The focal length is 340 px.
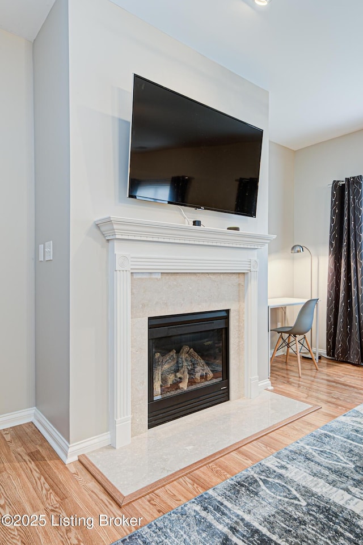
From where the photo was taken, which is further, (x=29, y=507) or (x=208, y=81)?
(x=208, y=81)

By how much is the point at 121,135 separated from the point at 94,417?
69.5 inches

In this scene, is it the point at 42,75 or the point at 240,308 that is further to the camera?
the point at 240,308

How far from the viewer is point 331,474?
1.81 m

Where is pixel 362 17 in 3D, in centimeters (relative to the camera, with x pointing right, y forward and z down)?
(121, 226, -171)

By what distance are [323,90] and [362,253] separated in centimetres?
180

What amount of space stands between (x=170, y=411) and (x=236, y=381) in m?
0.68

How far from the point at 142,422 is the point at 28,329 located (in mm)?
1086

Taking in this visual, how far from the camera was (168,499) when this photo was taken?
159cm

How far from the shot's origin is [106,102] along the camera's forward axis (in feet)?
6.91

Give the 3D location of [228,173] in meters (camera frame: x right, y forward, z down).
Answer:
(0.37, 2.66, -0.78)

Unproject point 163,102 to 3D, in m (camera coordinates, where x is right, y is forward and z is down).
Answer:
(-0.12, 2.20, -1.11)

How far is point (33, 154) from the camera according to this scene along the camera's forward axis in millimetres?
2502

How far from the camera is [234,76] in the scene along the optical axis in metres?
2.86

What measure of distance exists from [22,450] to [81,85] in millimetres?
2224

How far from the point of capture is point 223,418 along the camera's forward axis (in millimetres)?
2428

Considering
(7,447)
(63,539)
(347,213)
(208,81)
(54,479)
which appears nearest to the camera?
(63,539)

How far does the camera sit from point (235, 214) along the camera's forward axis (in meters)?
2.80

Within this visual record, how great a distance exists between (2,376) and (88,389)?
2.64 feet

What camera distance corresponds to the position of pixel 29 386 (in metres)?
2.49

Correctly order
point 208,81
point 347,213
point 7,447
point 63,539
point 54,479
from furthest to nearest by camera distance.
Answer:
point 347,213 → point 208,81 → point 7,447 → point 54,479 → point 63,539

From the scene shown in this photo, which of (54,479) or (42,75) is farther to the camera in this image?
(42,75)

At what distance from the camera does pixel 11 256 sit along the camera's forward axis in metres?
2.44
